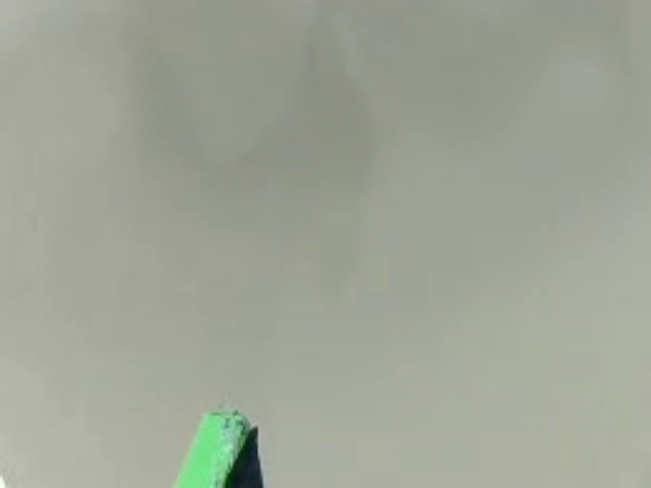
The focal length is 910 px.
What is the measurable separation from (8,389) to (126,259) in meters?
0.090

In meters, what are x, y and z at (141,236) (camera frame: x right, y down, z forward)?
(-0.093, -0.003, 0.450)

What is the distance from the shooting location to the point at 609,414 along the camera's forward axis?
1.351 feet

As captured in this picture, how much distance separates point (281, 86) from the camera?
46.2 centimetres

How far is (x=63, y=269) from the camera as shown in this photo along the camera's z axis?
449mm

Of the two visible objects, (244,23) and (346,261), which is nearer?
(346,261)

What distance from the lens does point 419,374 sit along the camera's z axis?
42.4cm

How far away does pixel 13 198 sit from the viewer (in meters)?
0.460

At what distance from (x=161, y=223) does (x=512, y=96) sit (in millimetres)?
189

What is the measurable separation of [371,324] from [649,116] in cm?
17.9

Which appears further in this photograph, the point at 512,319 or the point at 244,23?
the point at 244,23

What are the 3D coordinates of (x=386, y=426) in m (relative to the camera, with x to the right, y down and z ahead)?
(0.027, 0.086, 0.419)

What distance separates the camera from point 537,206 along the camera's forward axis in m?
0.437

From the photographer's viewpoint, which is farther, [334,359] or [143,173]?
[143,173]

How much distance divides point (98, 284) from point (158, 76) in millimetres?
113

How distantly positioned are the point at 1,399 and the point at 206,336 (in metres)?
0.113

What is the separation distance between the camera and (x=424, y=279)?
434mm

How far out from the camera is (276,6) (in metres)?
0.473

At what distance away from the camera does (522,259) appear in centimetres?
43.2

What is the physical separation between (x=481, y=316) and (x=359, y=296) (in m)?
0.060

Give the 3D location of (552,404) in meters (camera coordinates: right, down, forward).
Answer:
(0.106, 0.077, 0.415)
